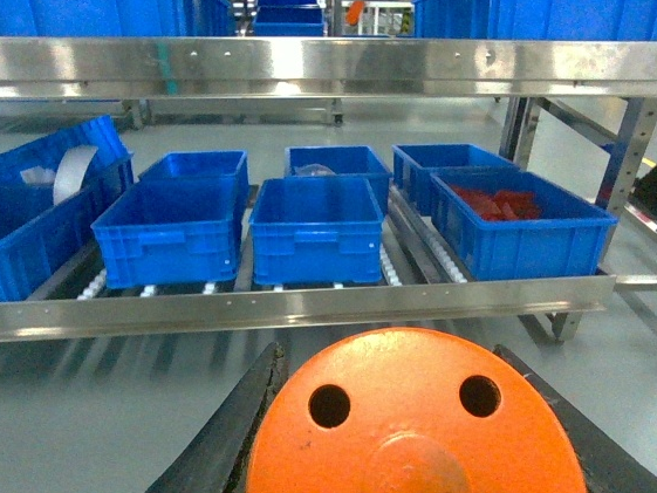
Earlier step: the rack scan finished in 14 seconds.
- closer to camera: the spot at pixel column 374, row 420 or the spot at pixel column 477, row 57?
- The spot at pixel column 374, row 420.
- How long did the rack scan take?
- 14 seconds
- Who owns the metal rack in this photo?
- Can't tell from the photo.
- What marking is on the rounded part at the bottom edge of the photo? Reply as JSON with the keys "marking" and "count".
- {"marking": "dark round holes", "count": 2}
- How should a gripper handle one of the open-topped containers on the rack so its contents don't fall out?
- Grip it firmly by the rim and keep it level while sliding it out.
